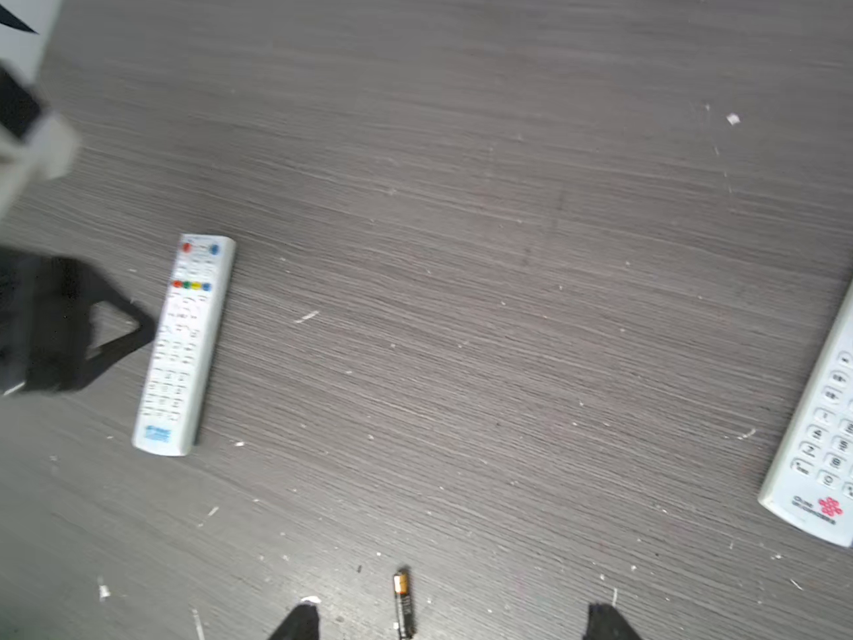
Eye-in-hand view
Query: Is it true or false that the battery at (x=402, y=576) lies on the side of the white remote control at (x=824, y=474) opposite the right?
Result: true
Query: In this photo, which way should my eyes move to go from the battery at (x=402, y=576) to the white remote control, right or left?
Result: right
